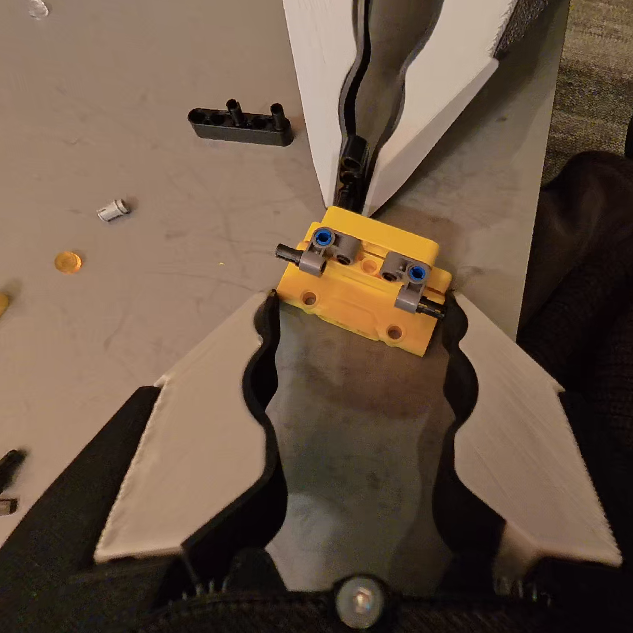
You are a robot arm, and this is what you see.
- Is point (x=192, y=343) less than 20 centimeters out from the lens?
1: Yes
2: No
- 1: Yes
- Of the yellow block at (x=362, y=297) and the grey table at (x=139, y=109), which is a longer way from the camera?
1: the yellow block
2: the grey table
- 2: the grey table
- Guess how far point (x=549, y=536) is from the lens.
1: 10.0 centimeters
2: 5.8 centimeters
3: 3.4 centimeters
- 2: 5.8 centimeters
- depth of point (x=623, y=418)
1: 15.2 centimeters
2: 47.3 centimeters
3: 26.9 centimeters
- 1: 15.2 centimeters
